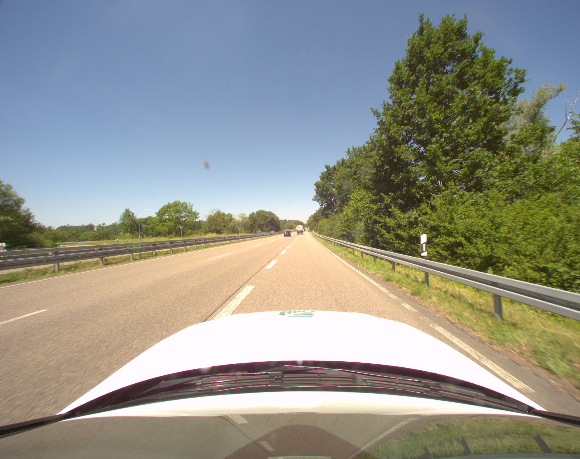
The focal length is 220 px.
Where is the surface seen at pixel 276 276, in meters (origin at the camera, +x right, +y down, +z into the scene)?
(-0.62, 1.63, 7.46)

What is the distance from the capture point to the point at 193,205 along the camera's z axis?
5219cm

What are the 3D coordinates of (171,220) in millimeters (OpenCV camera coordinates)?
(-29354, -1801, 51914)

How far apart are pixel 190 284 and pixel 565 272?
962cm

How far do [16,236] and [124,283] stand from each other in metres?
35.7

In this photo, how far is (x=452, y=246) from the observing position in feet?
24.8

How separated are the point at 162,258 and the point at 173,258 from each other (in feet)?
2.94

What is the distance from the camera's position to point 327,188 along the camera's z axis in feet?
124

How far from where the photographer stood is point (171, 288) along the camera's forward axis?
6.02m

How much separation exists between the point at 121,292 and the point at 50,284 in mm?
3269

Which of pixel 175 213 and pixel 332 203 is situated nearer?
pixel 332 203

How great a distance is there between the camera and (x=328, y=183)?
40931 millimetres

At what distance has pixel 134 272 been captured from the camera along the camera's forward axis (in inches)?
347

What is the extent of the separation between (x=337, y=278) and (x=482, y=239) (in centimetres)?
464

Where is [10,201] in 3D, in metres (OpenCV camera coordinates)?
(-35.08, -3.27, 26.82)

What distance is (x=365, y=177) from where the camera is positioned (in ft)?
38.5

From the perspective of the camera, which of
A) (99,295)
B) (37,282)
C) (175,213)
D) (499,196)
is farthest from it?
(175,213)

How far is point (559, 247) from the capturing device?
526 cm

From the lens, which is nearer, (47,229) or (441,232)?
(441,232)

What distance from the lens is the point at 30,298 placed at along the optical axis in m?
5.44

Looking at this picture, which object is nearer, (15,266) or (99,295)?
(99,295)

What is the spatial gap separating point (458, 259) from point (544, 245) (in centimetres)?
208

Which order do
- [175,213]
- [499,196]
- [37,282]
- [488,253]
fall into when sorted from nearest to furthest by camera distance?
1. [488,253]
2. [37,282]
3. [499,196]
4. [175,213]
